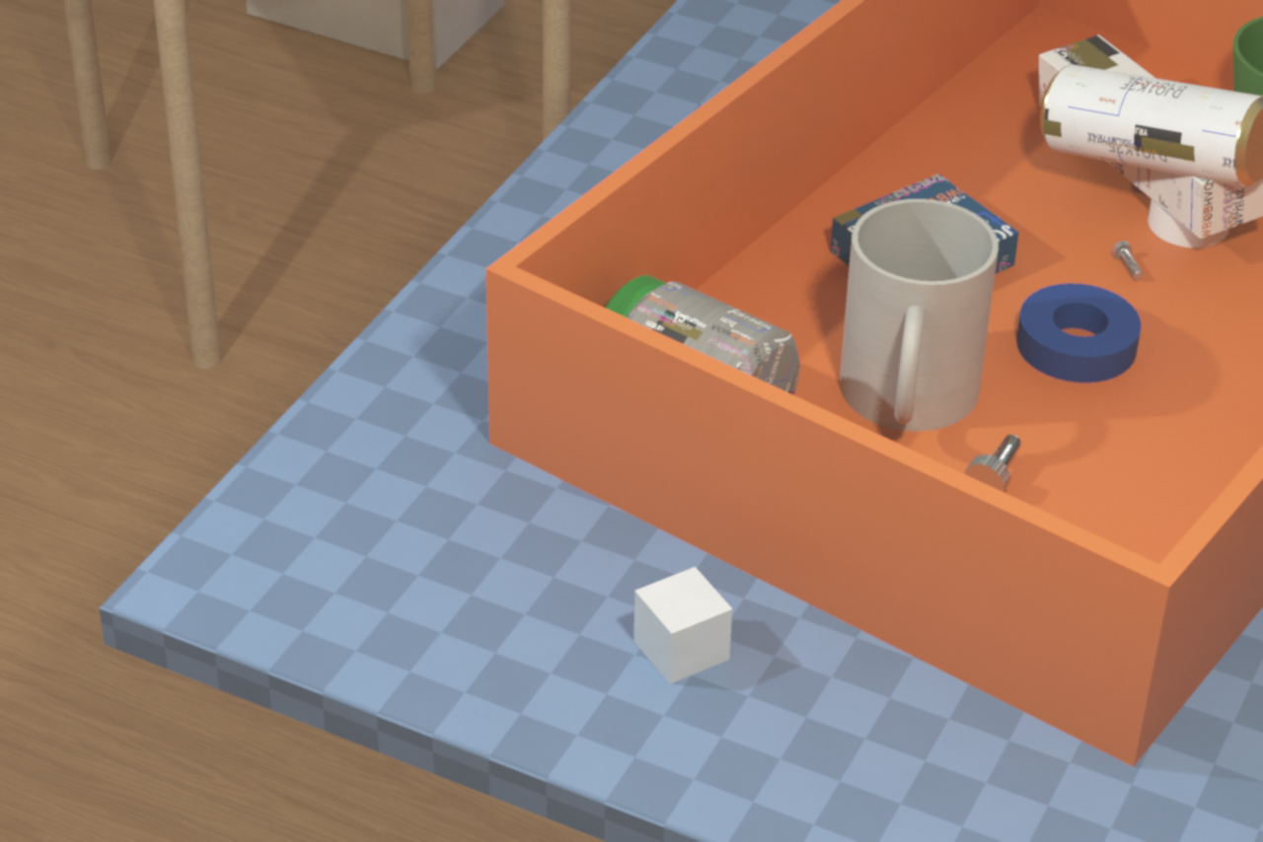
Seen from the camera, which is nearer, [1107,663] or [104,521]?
[1107,663]

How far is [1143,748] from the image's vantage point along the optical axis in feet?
4.311

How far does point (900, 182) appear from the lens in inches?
66.43

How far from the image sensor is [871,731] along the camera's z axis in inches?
52.30

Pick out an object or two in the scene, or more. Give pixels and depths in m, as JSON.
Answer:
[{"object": "bolt", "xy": [995, 464], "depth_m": 1.446}]

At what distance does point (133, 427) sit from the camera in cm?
260.7

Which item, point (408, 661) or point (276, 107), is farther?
point (276, 107)

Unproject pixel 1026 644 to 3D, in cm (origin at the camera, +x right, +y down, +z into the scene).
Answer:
(19.2, 10.9, 131.4)

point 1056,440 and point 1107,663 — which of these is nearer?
point 1107,663

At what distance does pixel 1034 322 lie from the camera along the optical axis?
5.079ft

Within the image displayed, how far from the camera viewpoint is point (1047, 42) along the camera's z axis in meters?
1.818

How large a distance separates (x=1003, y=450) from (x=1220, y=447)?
128 millimetres

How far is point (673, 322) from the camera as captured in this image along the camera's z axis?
145.1cm

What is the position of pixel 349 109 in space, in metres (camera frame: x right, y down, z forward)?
(-0.317, -0.350, 3.040)

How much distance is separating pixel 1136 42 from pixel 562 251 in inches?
21.72

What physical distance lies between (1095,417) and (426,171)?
1.540 meters

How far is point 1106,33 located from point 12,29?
1.704m

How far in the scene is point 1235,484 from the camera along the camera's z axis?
1292mm
